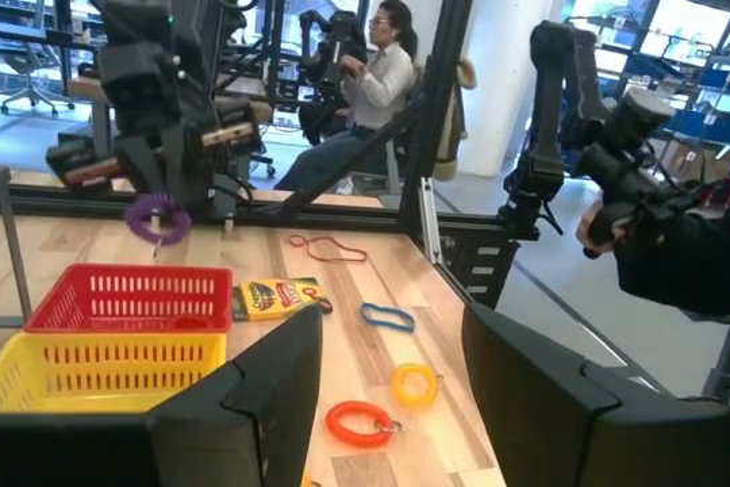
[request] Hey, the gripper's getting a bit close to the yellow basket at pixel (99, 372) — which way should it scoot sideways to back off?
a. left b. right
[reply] b. right
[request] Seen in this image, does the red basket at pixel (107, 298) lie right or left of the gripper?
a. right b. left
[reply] b. left
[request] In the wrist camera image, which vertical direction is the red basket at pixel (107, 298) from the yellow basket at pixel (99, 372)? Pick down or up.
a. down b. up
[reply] b. up
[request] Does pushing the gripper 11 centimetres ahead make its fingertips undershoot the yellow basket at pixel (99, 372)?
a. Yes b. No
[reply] a. Yes
